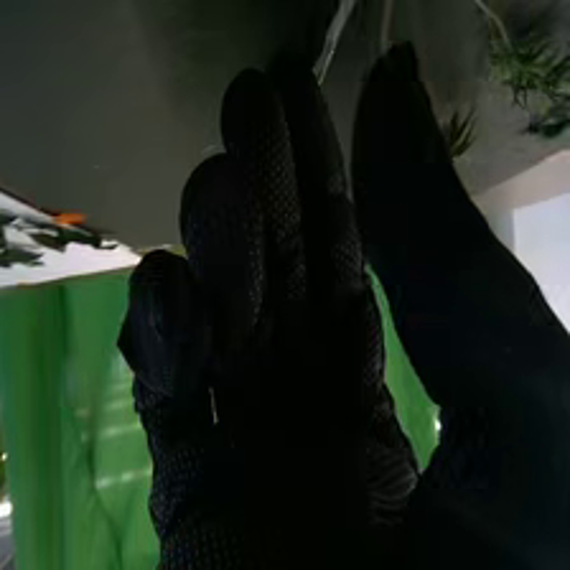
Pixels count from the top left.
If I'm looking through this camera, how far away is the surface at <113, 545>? approx. 4.1 ft
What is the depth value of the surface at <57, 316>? approx. 4.0 ft
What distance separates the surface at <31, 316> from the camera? approx. 3.9 ft
